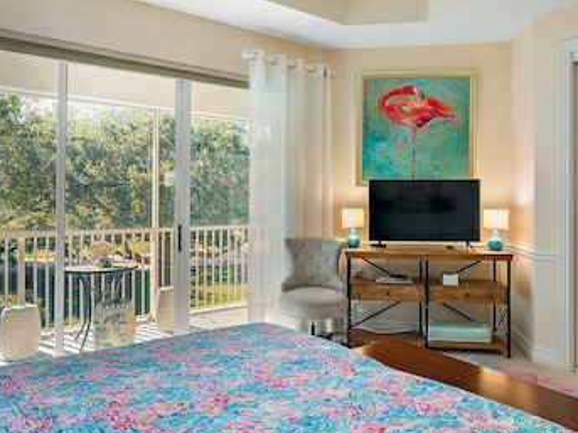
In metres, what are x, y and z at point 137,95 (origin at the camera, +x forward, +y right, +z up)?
(3.97, -1.16, 0.94)

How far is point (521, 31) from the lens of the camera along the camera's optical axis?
4.02 metres

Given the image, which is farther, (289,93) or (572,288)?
(289,93)

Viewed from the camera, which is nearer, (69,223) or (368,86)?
(69,223)

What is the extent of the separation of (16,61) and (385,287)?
10.1ft

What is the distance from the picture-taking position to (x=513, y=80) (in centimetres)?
429

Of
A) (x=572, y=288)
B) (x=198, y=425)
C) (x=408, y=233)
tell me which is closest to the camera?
(x=198, y=425)

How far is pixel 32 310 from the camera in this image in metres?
3.51

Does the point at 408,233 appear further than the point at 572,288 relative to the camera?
Yes

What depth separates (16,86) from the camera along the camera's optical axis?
3.32m

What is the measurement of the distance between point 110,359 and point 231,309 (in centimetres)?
237

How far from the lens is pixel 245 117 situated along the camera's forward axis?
4334mm

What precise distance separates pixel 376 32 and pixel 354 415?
11.1ft

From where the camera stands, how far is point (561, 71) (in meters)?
3.60

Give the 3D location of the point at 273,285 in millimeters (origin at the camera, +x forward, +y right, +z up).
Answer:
(4292, -118, -565)

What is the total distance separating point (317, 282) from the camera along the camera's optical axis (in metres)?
4.35

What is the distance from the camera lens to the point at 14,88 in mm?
3318

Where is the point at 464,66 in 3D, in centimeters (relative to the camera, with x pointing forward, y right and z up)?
(442, 155, 133)

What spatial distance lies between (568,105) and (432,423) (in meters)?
2.99

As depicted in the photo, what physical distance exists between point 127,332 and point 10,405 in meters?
2.46

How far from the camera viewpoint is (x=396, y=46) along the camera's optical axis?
14.8 feet

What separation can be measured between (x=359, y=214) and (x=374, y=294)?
2.37 feet

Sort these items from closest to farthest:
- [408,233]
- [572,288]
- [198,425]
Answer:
[198,425] → [572,288] → [408,233]
